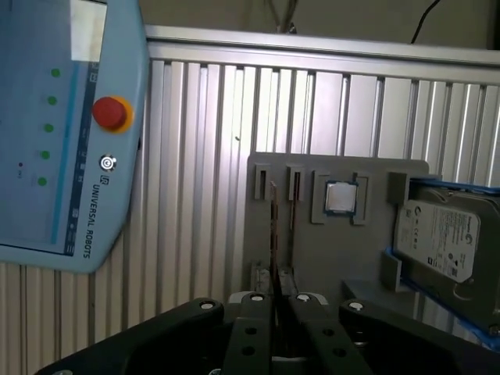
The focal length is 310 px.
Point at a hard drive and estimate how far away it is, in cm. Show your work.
Position in the image: (447, 233)
Edges: (446, 183), (446, 308)
Size in the image = 308 − 183 = 125 px
Real size ≈ 10.9 cm
Distance = focal length × real size ÷ size in the image = 310 × 10.9 ÷ 125 = 27.0 cm
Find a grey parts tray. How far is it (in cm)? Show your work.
Position in the image: (337, 248)
Edges: (331, 300), (338, 157)
Size in the image = √((338 − 331)² + (300 − 157)²) = 143 px
Real size ≈ 16.6 cm
Distance = focal length × real size ÷ size in the image = 310 × 16.6 ÷ 143 = 36.0 cm
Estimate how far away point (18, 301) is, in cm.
36.0
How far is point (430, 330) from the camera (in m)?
0.088
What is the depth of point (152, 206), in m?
0.352
